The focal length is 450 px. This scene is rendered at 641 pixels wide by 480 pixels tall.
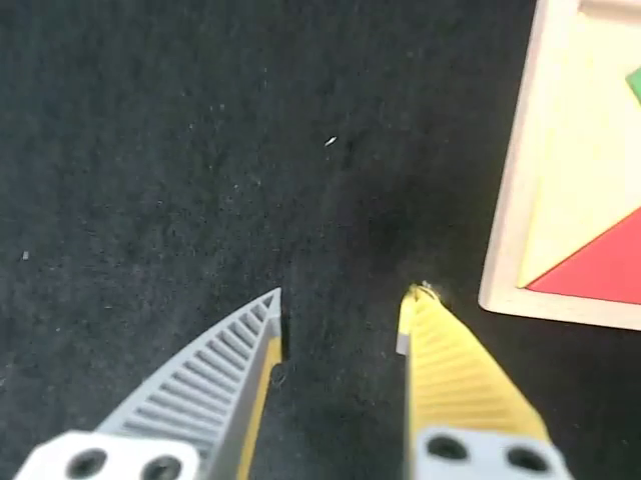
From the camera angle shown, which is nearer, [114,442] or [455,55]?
[114,442]

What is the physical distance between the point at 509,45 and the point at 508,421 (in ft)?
0.435

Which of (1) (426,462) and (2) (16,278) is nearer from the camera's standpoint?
(1) (426,462)

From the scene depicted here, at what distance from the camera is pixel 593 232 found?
0.168 metres

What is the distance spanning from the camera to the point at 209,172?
168 millimetres

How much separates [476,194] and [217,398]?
12.3 centimetres

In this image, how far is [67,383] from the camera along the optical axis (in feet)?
0.594

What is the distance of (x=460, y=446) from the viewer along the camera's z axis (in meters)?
0.074

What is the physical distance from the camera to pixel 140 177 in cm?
16.9

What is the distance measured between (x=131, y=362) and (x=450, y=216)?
135 millimetres

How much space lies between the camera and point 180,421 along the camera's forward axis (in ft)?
0.268

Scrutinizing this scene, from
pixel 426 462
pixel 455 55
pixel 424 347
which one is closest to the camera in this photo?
pixel 426 462

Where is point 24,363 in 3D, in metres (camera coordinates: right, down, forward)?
(-0.112, 0.051, 0.180)

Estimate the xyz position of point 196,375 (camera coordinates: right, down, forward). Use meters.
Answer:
(-0.023, 0.029, 0.094)

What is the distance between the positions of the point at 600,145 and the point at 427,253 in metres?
0.071

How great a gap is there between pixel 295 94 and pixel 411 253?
73 mm

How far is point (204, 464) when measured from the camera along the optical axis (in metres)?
0.072

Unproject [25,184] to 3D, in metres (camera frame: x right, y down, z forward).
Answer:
(-0.105, -0.018, 0.169)

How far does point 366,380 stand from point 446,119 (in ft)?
0.342

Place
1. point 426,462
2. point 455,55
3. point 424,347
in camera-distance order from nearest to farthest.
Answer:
point 426,462
point 424,347
point 455,55

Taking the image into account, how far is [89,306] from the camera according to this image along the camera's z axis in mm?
176

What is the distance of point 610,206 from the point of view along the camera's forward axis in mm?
166

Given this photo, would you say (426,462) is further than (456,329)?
No
